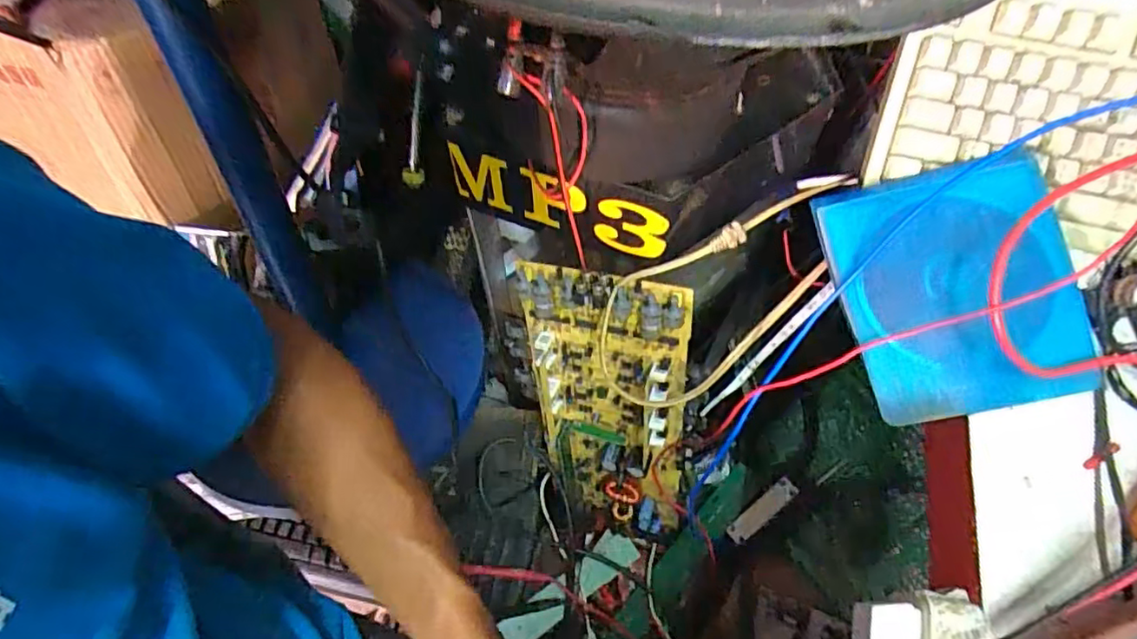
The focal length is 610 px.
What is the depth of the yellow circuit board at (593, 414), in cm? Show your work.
Opposite edges: (615, 276), (615, 521)
True span ≈ 24.0 cm
Span in pixels = 521 − 276 = 245 px
Depth = focal length × true span ÷ span in pixels = 610 × 24.0 ÷ 245 = 59.8 cm
